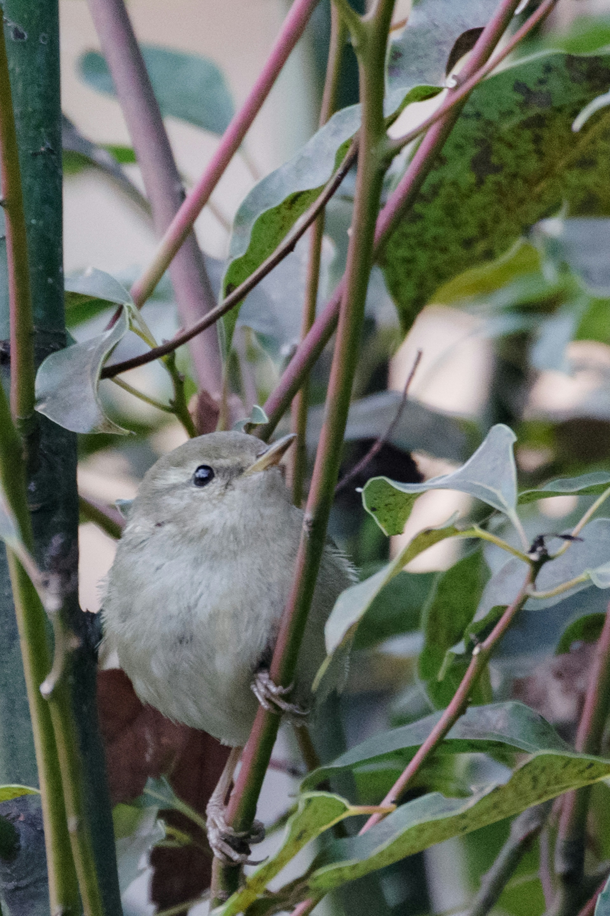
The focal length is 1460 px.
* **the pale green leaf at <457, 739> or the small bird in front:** the pale green leaf
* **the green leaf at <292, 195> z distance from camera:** 0.299 m
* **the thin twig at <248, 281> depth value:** 0.310 m
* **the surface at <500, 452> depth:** 0.272 m
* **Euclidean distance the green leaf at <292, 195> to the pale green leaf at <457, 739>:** 0.119 m
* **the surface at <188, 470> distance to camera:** 0.395 m
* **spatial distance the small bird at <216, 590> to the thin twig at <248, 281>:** 0.088 m
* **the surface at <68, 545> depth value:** 0.317 m
